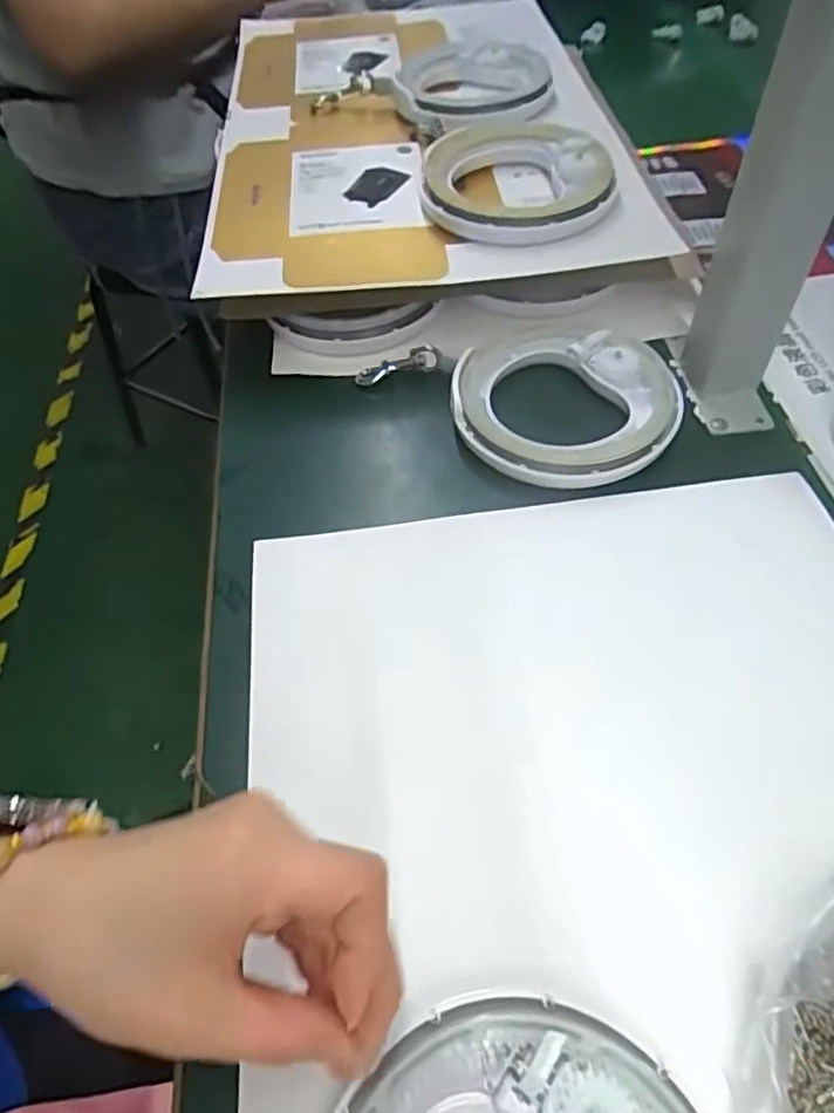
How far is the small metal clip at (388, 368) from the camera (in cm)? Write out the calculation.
Endpoints: (354, 377), (440, 355)
True size ≈ 5.7 cm
Apparent size = √((440 - 354)² + (377 - 355)²) = 89 px
Focal length ≈ 700 px
Depth = focal length × true size / apparent size = 700 × 5.7 / 89 = 44.8 cm
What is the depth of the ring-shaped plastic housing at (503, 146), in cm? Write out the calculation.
Endpoints: (420, 183), (616, 183)
True size ≈ 13.3 cm
Apparent size = 616 - 420 = 196 px
Depth = focal length × true size / apparent size = 700 × 13.3 / 196 = 47.5 cm
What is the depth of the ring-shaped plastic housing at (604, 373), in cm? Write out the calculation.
Endpoints: (451, 410), (684, 410)
True size ≈ 13.7 cm
Apparent size = 684 - 451 = 233 px
Depth = focal length × true size / apparent size = 700 × 13.7 / 233 = 41.2 cm
